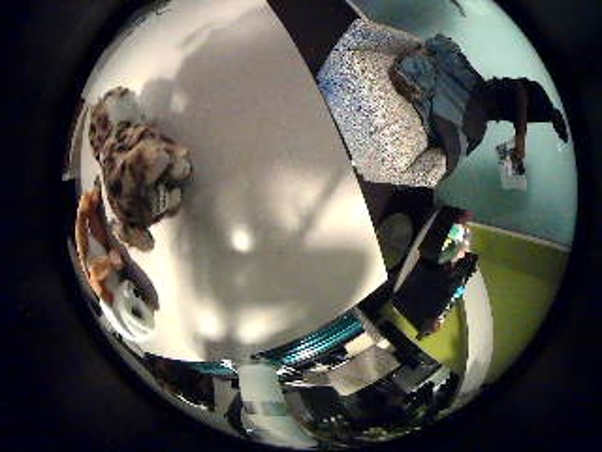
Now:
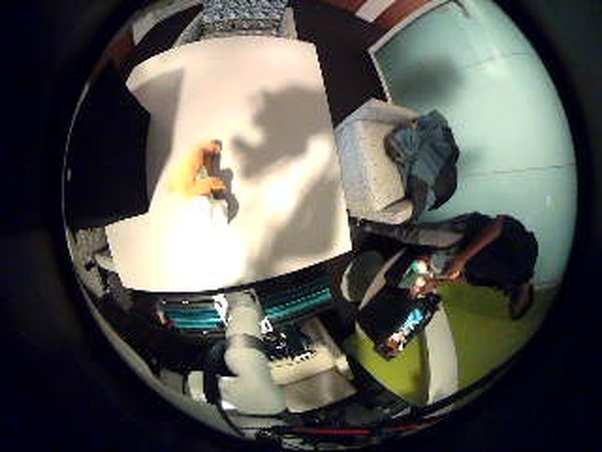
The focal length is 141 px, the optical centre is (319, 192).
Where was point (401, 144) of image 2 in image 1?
[413, 75]
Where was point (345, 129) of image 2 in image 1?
[332, 68]
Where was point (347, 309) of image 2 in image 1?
hidden
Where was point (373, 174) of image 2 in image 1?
[384, 121]
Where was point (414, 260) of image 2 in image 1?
[452, 227]
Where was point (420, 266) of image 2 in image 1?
[459, 233]
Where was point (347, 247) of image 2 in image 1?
[378, 280]
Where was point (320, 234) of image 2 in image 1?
[320, 288]
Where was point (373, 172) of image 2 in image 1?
[383, 118]
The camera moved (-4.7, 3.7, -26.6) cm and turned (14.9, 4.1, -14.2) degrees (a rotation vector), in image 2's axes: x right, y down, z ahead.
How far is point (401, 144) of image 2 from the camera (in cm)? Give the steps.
In image 1: (413, 75)
Lens distortion: too large to triangulate
Depth by eye ≈ 88.1 cm
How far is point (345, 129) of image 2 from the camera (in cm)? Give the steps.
In image 1: (332, 68)
Lens distortion: too large to triangulate
Depth by eye ≈ 103.2 cm
